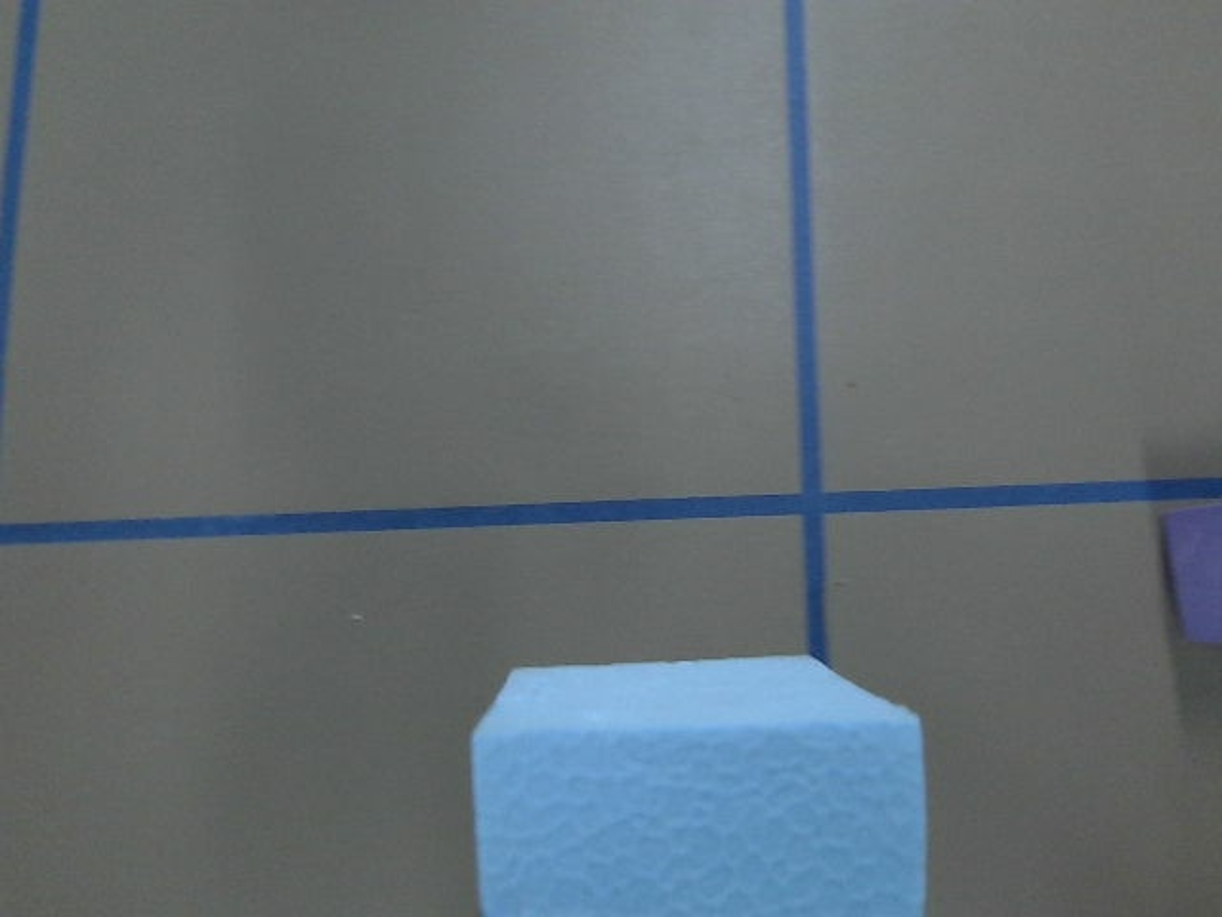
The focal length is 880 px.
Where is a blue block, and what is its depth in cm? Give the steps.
Position in the image: (739, 788)
Endpoints: (474, 787), (923, 787)
Size in the image = 923 - 474 = 449 px
Physical size ~ 6.7 cm
Distance = focal length * physical size / size in the image = 880 * 6.7 / 449 = 13.1 cm
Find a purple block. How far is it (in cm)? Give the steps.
Position in the image: (1194, 530)
Endpoints: (1193, 509), (1193, 639)
Size in the image = 639 - 509 = 130 px
Physical size ~ 5.8 cm
Distance = focal length * physical size / size in the image = 880 * 5.8 / 130 = 39.3 cm
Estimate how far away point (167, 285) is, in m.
0.428
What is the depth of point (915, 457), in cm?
41.1
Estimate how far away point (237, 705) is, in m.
0.395
